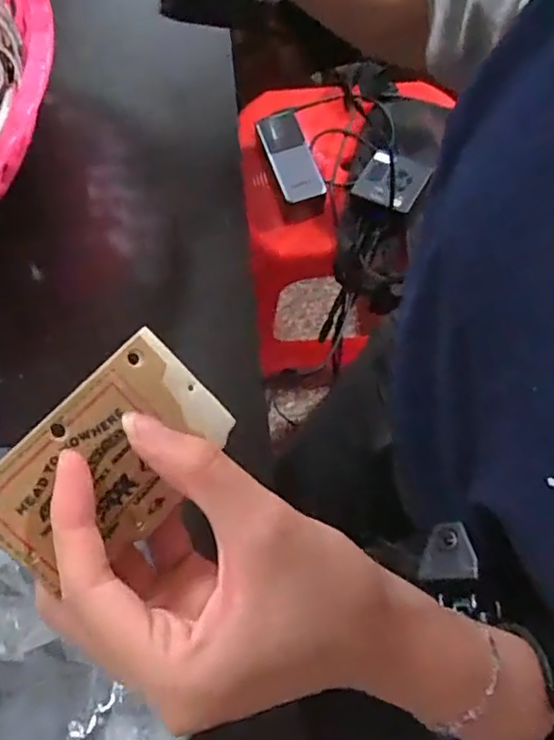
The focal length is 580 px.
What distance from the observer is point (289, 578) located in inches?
7.29

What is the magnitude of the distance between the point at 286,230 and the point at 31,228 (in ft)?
1.276

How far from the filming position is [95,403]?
0.644 feet

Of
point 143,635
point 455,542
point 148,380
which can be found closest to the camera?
point 143,635

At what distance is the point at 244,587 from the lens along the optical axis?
0.587 ft

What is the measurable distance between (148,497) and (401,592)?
9.4 centimetres

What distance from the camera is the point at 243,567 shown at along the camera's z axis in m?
0.180

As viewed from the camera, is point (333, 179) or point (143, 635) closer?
point (143, 635)

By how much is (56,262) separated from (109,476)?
0.247m

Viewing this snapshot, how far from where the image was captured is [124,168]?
426 millimetres

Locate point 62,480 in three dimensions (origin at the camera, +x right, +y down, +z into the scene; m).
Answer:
(-0.068, 0.034, 0.181)

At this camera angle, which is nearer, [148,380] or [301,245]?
[148,380]

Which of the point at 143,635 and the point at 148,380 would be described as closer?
the point at 143,635

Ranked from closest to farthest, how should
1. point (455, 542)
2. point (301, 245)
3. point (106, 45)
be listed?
point (455, 542)
point (106, 45)
point (301, 245)

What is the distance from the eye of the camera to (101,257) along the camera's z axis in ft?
1.318

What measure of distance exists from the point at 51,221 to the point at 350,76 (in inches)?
19.98

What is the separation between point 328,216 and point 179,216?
35.7cm

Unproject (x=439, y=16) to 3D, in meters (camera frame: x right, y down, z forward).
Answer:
(0.101, -0.221, 0.351)

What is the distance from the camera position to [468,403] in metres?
0.289

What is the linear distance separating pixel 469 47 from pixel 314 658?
34.1 centimetres

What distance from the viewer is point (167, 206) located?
41.8 cm

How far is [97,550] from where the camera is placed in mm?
178

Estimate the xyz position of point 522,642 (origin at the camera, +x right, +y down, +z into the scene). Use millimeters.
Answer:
(102, 112, 253)
